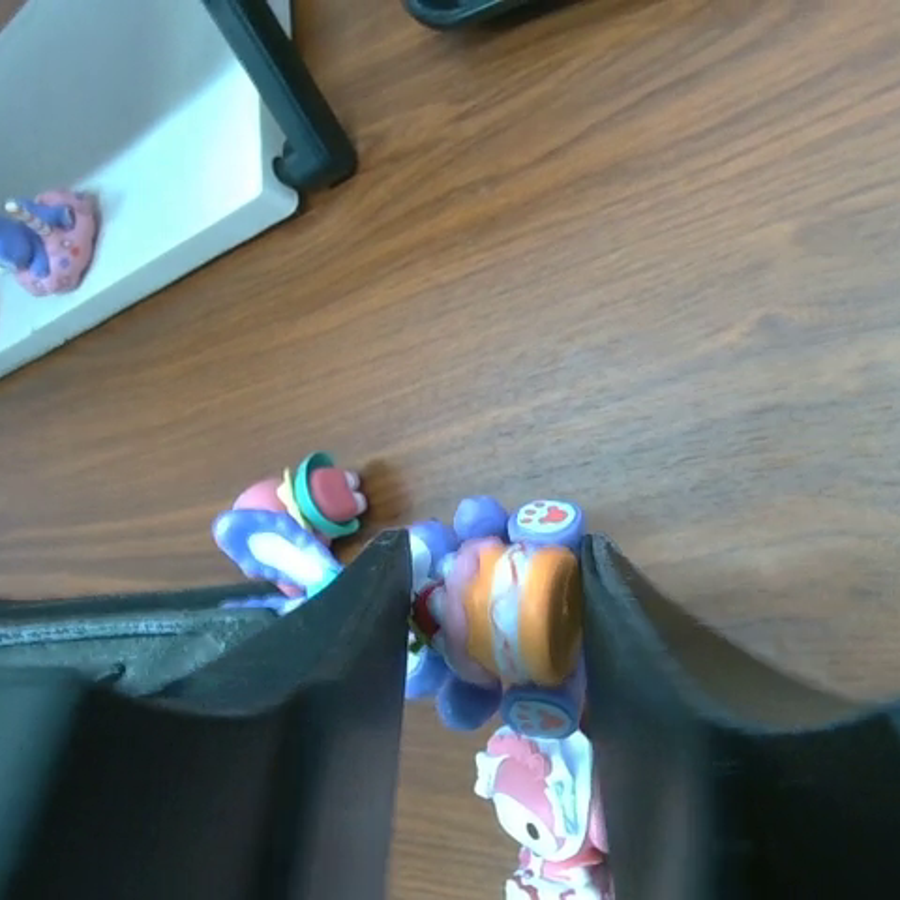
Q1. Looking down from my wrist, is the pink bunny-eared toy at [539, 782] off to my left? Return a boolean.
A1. False

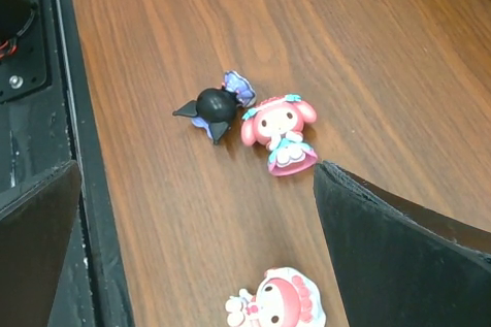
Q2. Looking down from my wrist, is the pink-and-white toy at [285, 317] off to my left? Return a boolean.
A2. False

